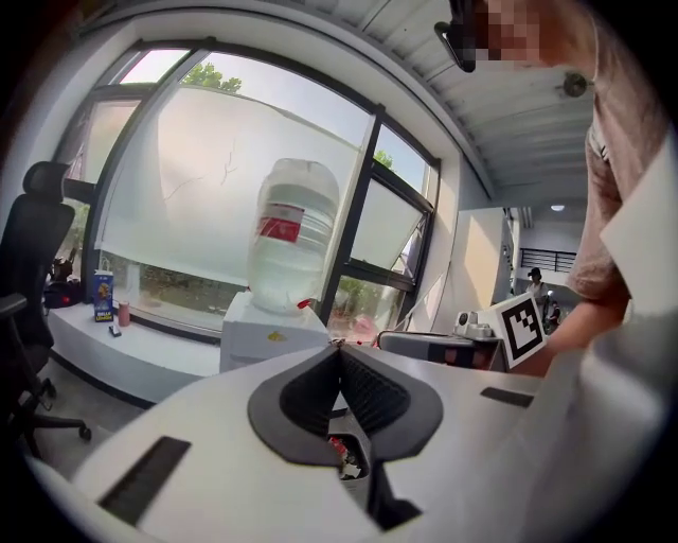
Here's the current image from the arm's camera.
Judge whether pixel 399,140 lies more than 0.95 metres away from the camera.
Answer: yes
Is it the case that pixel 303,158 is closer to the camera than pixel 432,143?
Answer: yes
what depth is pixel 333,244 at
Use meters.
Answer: 1.12 metres
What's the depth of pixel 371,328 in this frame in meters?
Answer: 1.57 metres
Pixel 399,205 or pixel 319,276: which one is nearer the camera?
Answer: pixel 319,276
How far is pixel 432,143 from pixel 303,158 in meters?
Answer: 1.45 metres
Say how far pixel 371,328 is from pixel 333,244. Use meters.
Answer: 0.98 metres
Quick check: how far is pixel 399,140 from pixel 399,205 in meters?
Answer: 0.75 metres
